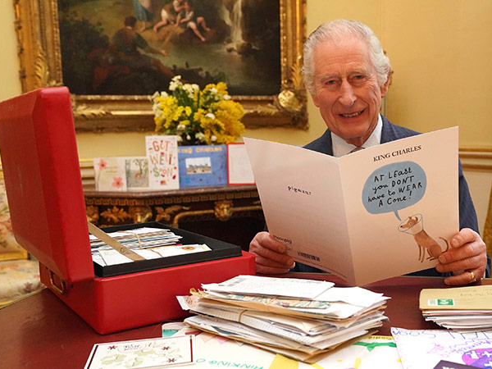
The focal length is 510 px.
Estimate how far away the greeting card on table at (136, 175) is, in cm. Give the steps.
Endpoints: (136, 156), (136, 189)
True size ≈ 18.9 cm
Apparent size = 189 - 156 = 33 px
Depth = focal length · true size / apparent size = 510 · 18.9 / 33 = 292.1 cm
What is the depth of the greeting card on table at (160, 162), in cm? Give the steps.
Endpoints: (161, 135), (163, 190)
True size ≈ 31.5 cm
Apparent size = √((163 - 161)² + (190 - 135)²) = 55 px
Depth = focal length · true size / apparent size = 510 · 31.5 / 55 = 292.1 cm
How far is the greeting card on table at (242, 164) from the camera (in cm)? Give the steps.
Endpoints: (239, 142), (241, 185)
True size ≈ 26.3 cm
Apparent size = √((241 - 239)² + (185 - 142)²) = 43 px
Depth = focal length · true size / apparent size = 510 · 26.3 / 43 = 311.9 cm
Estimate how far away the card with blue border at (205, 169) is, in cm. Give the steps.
Endpoints: (178, 166), (227, 166)
True size ≈ 29.7 cm
Apparent size = 227 - 178 = 49 px
Depth = focal length · true size / apparent size = 510 · 29.7 / 49 = 309.1 cm
